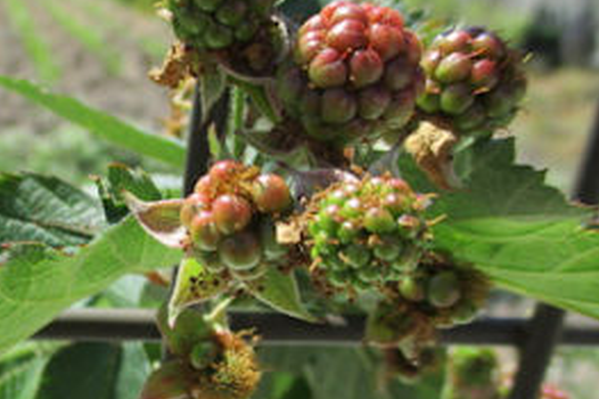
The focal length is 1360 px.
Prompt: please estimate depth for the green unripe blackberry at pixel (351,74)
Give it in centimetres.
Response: Roughly 14.5cm.

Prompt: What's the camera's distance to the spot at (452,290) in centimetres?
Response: Roughly 16.6cm.

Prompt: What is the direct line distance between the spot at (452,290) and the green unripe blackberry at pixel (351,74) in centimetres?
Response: Roughly 3.5cm.

